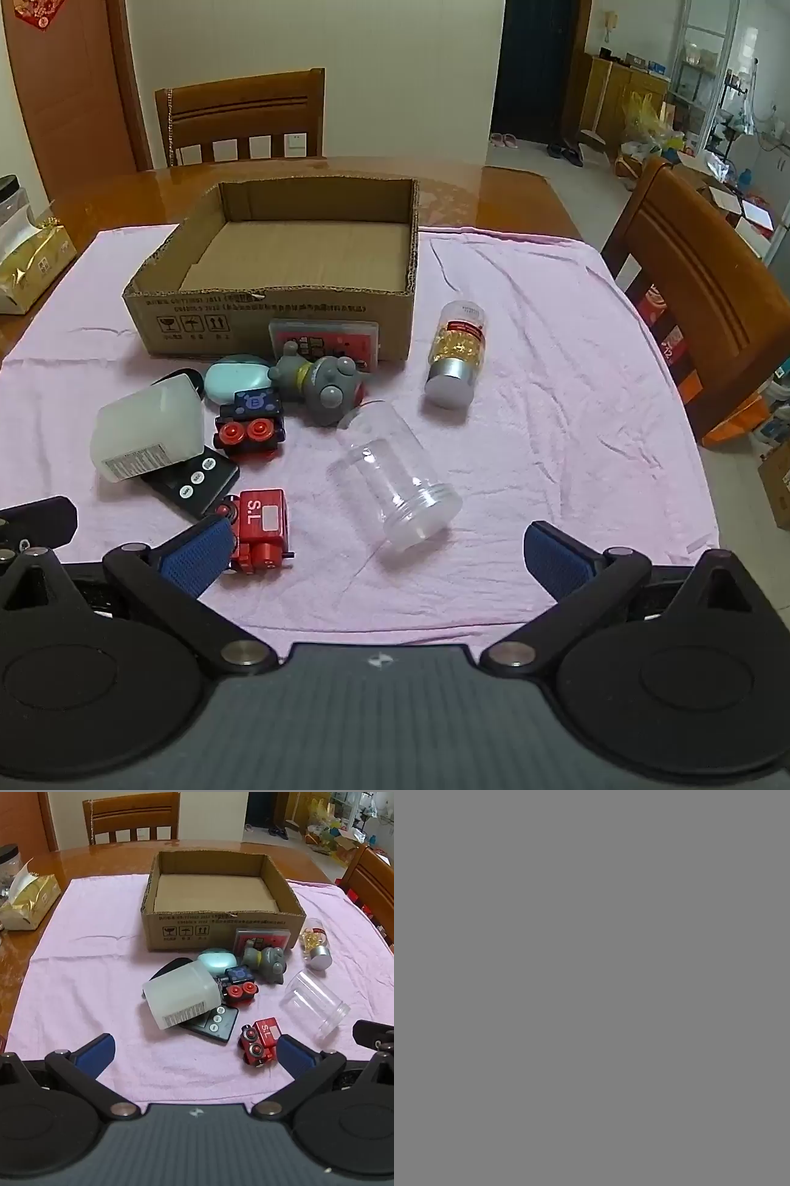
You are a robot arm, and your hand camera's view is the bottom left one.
(1) For my lab report, what is the width of the white plastic bottle located at (x=180, y=994)?
A) 55 mm
B) 83 mm
C) 124 mm
Solution: B) 83 mm
(2) Quick check: how far is the black-and-red toy block located at (x=237, y=987) from the teal case located at (x=217, y=960)?
A) 57 mm
B) 9 mm
C) 31 mm
D) 17 mm
Solution: A) 57 mm
(3) what is distance of the black-and-red toy block located at (x=237, y=987) to the camera
A) 986 mm
B) 1730 mm
C) 320 mm
D) 562 mm
Solution: C) 320 mm
(4) Nearer to camera: the teal case located at (x=217, y=960), or the red toy train located at (x=261, y=1045)?
A) the teal case
B) the red toy train
Solution: B) the red toy train
